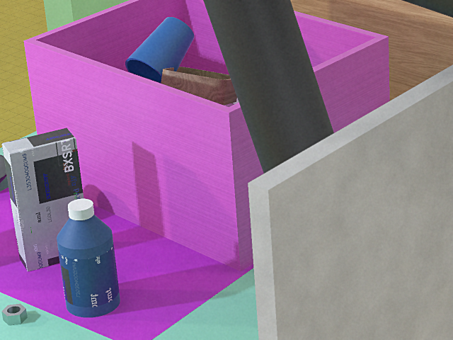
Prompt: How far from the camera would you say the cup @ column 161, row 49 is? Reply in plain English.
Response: Looks like 1.89 m.

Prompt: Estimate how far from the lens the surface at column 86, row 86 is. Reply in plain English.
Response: Maybe 1.86 m.

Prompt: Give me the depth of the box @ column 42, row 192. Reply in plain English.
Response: I'd estimate 1.76 m.

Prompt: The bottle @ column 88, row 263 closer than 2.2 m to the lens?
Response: yes

